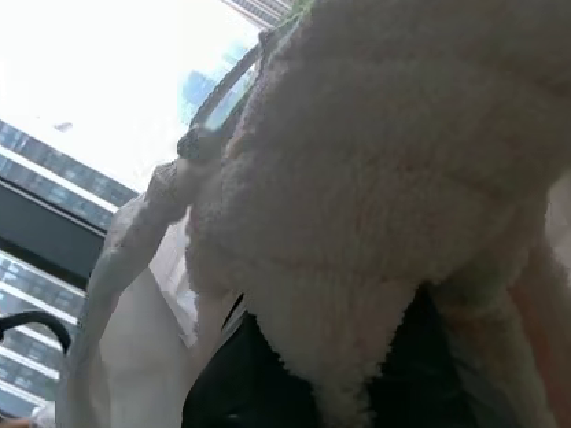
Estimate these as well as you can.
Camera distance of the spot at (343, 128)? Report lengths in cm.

about 6.5 centimetres

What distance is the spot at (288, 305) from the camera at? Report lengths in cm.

about 6.2 centimetres

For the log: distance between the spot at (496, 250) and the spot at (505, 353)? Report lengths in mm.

about 18 millimetres

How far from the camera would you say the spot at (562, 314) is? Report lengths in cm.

about 9.7 centimetres

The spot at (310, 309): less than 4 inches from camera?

yes

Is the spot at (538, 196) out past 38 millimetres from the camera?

yes

